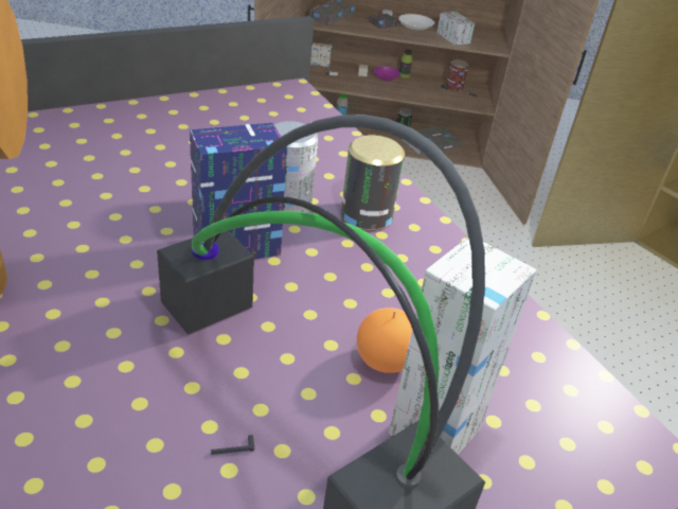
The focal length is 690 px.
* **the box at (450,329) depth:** 56.2 centimeters
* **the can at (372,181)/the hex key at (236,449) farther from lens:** the can
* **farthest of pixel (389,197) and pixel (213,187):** pixel (389,197)
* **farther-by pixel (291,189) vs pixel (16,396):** 23.3 centimeters
